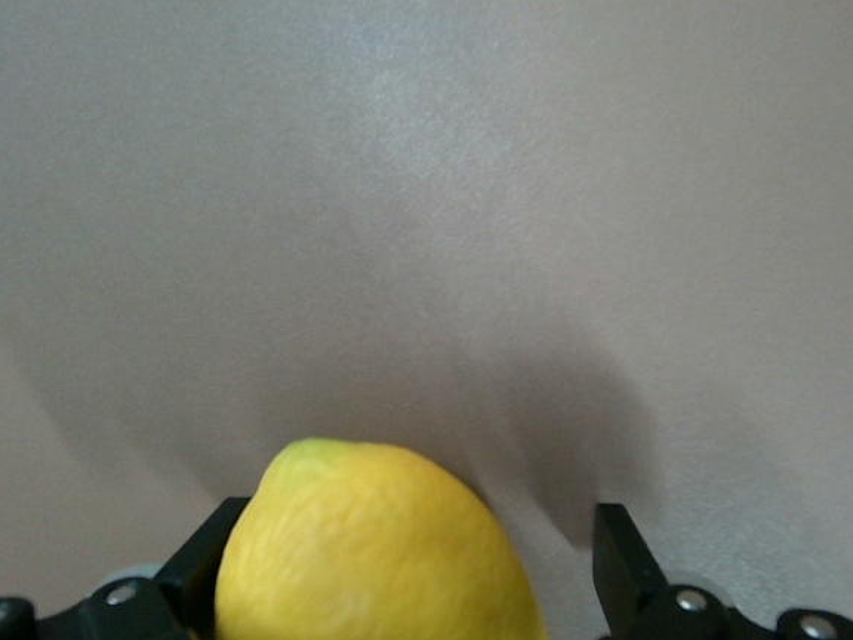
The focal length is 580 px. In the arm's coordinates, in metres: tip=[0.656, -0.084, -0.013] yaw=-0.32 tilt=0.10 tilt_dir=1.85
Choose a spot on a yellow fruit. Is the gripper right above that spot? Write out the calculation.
Yellow fruit: pixel (376, 559)
Spot straight below the gripper: (426, 530)
Gap right in the image: about -0.003 m
Gap up in the image: about 0.014 m (as if seen from straight overhead; perspective puts the point's pixel below the landing spot)
Image right, in the arm's axes = (cos(yaw), sin(yaw)) = (cos(-0.32), sin(-0.32)) = (0.949, -0.315)
Image up, in the arm's axes = (-sin(yaw), cos(yaw)) = (0.315, 0.949)
Move = gap right * image right + gap up * image up = -0.003 * (0.949, -0.315) + 0.014 * (0.315, 0.949) = (0.002, 0.014) m
New position = tip + move = (0.656, -0.084) + (0.002, 0.014) = (0.658, -0.070) m
Distance to move = sqrt(0.002^2 + 0.014^2) = 0.014 m
Lined up (within 0.02 m)? 0.014 < 0.02, so yes
